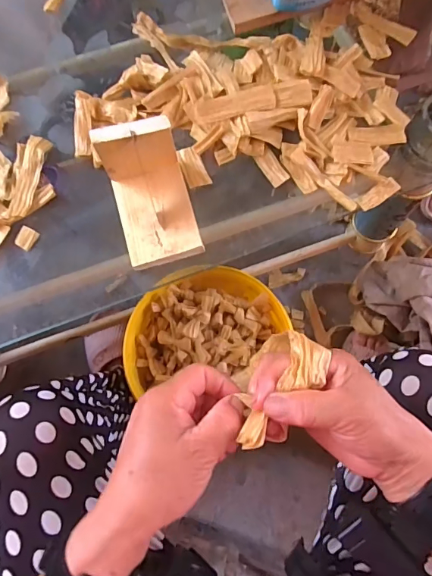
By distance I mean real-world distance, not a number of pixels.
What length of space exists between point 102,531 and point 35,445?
16.2 cm

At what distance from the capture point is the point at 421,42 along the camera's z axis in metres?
0.920

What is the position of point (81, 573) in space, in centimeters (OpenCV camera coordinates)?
(-7.8, 16.5, 26.1)

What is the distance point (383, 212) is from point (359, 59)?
0.261 meters

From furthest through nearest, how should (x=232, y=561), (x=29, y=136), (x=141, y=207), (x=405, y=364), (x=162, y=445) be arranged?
(x=232, y=561) → (x=29, y=136) → (x=141, y=207) → (x=405, y=364) → (x=162, y=445)

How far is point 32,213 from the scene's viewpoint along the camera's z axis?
47.3 cm

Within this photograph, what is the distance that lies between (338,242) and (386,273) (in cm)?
11.8

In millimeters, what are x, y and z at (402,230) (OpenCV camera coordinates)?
(385, -119, 876)

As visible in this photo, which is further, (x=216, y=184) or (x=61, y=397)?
(x=216, y=184)

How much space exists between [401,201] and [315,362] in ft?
1.430

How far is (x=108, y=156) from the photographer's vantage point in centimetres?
43.0

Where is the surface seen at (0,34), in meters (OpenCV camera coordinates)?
(-0.331, -0.391, 0.654)

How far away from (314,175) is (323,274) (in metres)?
0.490

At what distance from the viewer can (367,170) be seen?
0.471 meters

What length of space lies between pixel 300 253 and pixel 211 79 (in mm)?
394

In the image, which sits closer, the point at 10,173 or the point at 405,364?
the point at 405,364

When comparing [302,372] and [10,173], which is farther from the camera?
[10,173]

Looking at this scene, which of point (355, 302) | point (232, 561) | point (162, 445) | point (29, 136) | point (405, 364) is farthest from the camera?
point (355, 302)

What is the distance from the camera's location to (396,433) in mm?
284

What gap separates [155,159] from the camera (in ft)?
1.469

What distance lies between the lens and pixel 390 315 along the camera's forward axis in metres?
0.819

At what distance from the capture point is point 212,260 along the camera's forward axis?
1.534ft

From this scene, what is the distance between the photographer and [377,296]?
33.30 inches
